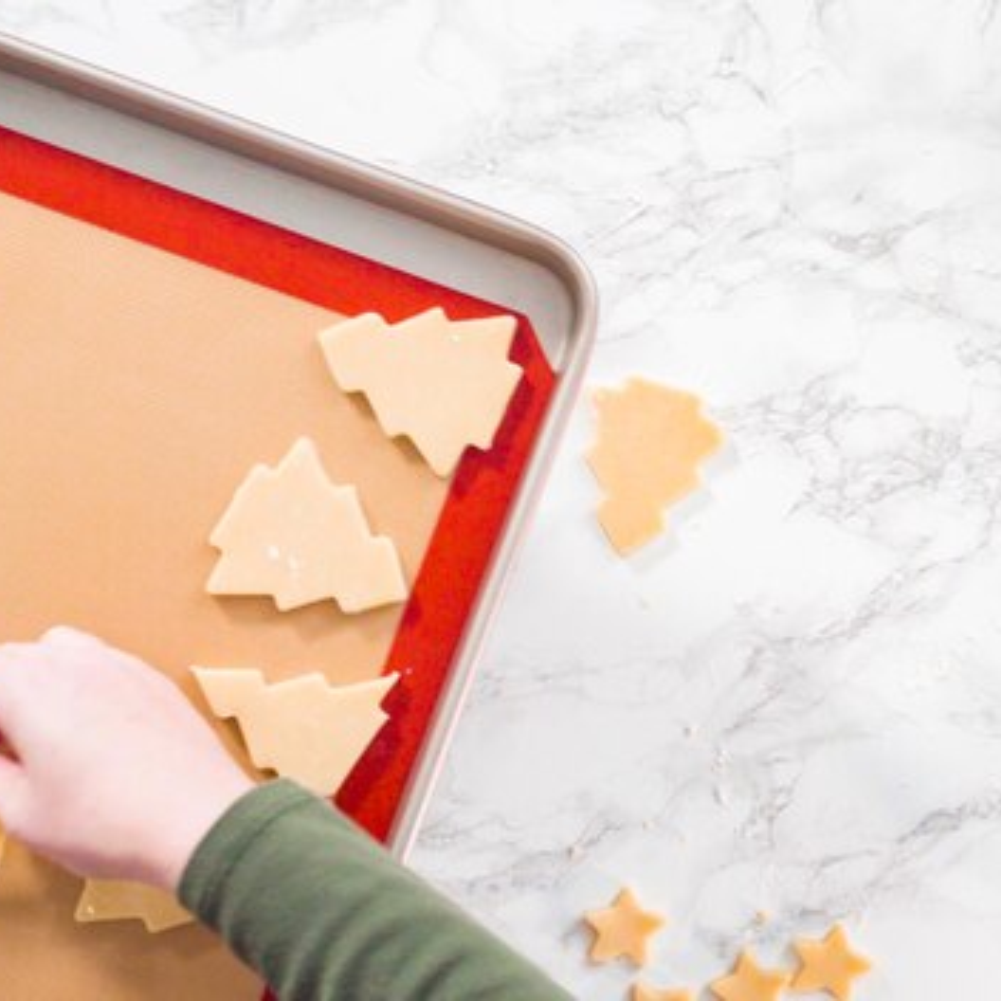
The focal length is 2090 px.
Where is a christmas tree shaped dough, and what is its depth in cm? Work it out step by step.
Pixel: (300, 720)
Edge pixels: (203, 695), (373, 737)
Size in the image = √((373 - 203)² + (737 - 695)²) = 175 px
Actual size ≈ 7.4 cm
Depth = focal length · actual size / size in the image = 2090 · 7.4 / 175 = 88.4 cm
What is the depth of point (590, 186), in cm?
100.0
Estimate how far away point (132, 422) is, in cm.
87.1
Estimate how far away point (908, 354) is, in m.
1.018
